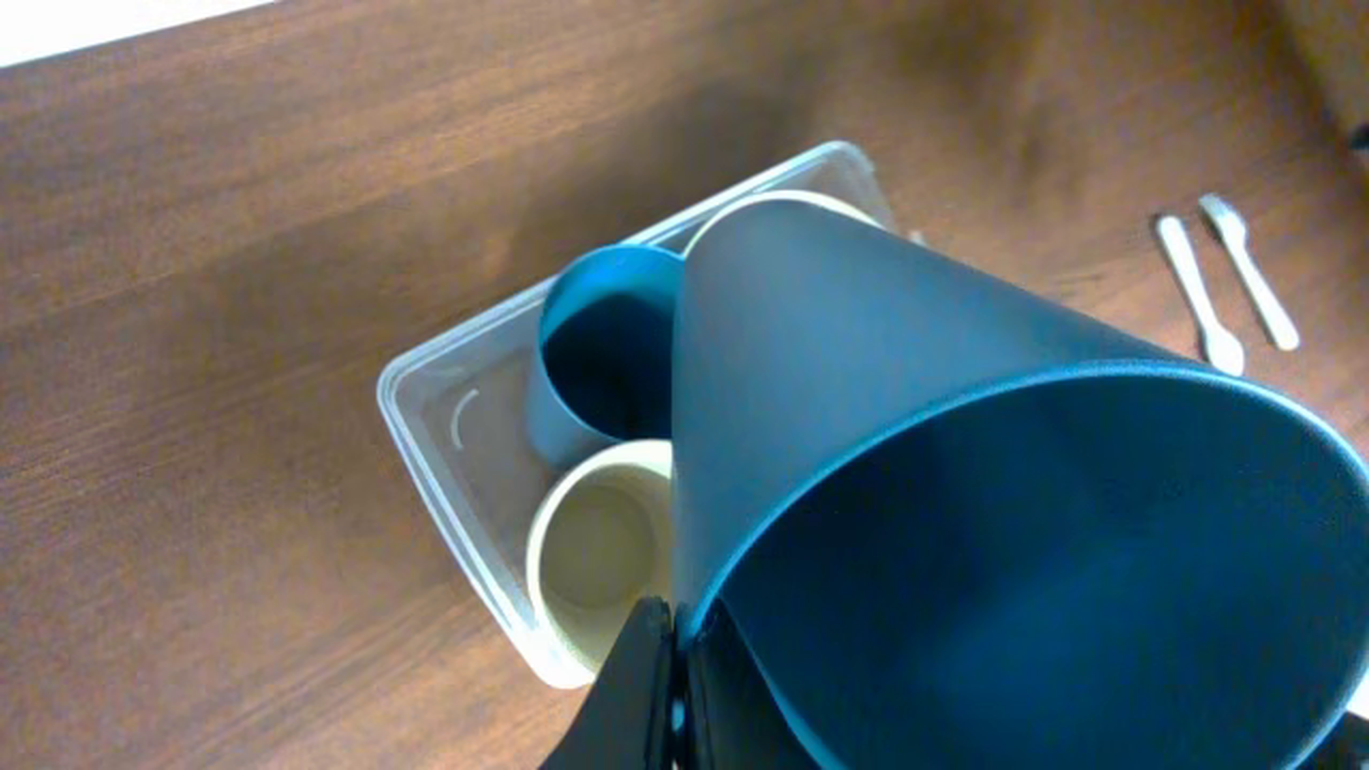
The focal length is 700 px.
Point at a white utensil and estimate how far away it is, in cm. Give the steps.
Pixel: (1224, 217)
Edges: (1212, 195), (1294, 348)
Size in pixels = √((1294 - 1212)² + (348 - 195)²) = 174 px
True size ≈ 15.8 cm
Distance from the camera = focal length × true size / size in pixels = 700 × 15.8 / 174 = 63.6 cm
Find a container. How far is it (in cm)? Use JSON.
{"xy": [454, 386], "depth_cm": 44.1}
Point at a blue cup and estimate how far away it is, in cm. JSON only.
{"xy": [625, 381], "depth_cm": 44.8}
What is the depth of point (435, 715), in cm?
41.0
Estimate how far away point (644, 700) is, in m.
0.066
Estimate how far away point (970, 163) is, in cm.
57.5
